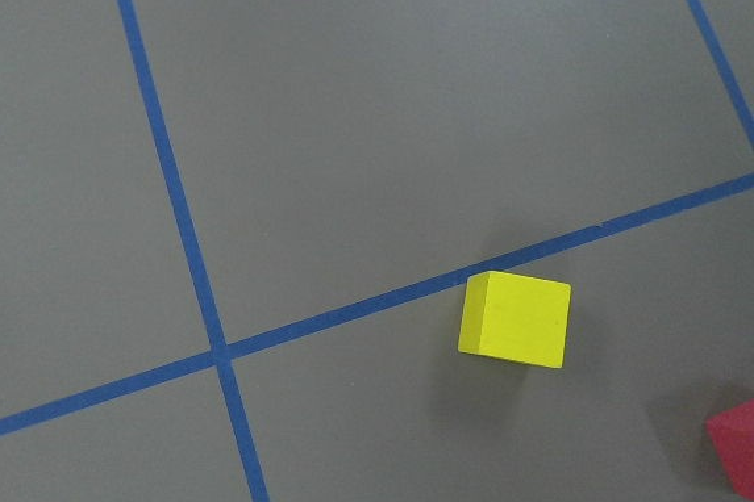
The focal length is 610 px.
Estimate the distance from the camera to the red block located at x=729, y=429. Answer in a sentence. The range from the camera to the red block located at x=729, y=429 is 366 millimetres.
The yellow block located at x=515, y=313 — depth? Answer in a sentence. The camera depth at the yellow block located at x=515, y=313 is 349 millimetres.
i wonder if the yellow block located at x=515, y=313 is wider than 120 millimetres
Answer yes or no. No.
